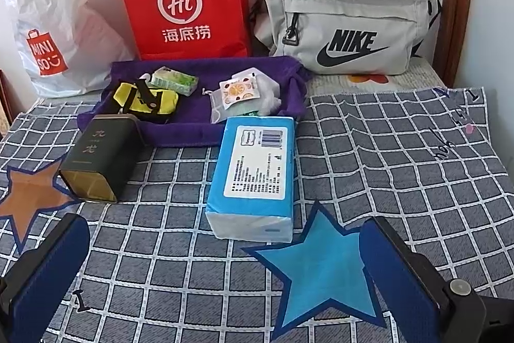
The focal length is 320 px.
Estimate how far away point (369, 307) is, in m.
0.255
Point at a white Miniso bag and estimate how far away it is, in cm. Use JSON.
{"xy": [54, 22], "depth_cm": 51.1}
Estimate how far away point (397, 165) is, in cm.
38.8
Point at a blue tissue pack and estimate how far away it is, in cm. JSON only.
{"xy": [255, 172], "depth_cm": 34.9}
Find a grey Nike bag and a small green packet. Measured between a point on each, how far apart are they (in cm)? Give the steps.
Grey Nike bag: pixel (348, 33), depth ≈ 53.7 cm
Small green packet: pixel (172, 79), depth ≈ 55.6 cm
Gap in the image plane ≈ 33.1 cm
Depth gap = 55.6 - 53.7 = 1.9 cm
Total distance = √(gap in the image plane² + depth gap²) = √(33.1² + 1.9²) = 33.2 cm
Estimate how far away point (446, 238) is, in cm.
29.3
